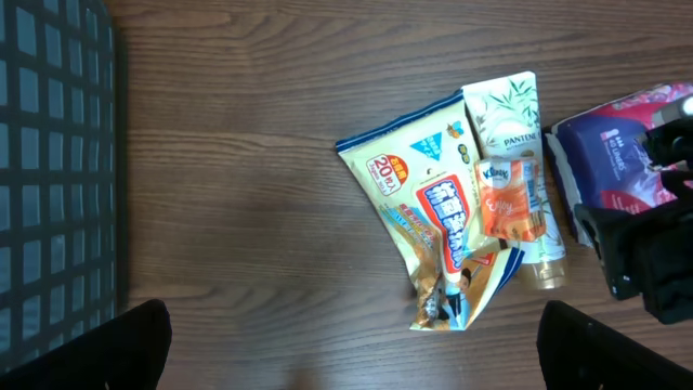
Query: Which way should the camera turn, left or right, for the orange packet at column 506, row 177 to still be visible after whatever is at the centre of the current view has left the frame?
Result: right
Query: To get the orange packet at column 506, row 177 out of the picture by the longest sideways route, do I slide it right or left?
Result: left
